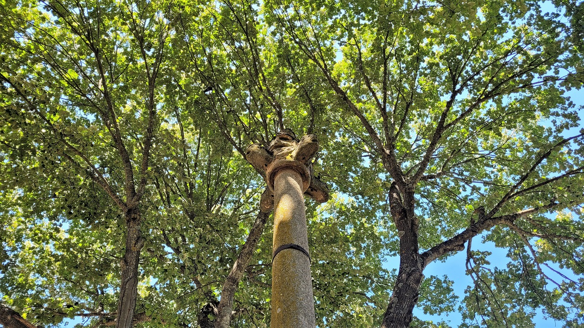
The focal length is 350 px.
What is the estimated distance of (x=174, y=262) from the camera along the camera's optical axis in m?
6.60

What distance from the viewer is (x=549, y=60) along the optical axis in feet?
22.7

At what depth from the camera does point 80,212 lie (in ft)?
23.0

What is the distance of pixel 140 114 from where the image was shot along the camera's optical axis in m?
10.2

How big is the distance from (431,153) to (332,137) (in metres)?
3.03

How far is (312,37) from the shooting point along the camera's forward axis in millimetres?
10234

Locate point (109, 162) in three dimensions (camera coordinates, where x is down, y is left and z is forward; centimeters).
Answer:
(-3, 433, 823)

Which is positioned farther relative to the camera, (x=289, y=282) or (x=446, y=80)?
(x=446, y=80)

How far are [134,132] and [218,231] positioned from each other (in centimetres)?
355

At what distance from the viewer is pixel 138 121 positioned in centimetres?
766

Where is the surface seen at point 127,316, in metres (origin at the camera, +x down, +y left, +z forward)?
(2.28, 2.45, 5.16)

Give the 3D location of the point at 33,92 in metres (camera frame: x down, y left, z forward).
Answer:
(-1.26, 4.58, 6.13)

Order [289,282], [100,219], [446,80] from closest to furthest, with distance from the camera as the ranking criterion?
[289,282] → [100,219] → [446,80]

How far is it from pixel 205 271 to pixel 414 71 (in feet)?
21.2

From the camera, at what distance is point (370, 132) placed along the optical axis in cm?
761

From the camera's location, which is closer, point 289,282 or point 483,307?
point 289,282

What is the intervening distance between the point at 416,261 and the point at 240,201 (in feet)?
23.3

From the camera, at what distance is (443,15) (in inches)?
213

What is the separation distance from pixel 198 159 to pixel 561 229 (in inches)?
392

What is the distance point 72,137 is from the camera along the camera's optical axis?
6.43 m

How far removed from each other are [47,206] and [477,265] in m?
9.39

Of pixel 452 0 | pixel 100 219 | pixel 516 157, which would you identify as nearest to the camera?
pixel 452 0

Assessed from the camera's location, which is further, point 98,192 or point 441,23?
point 98,192
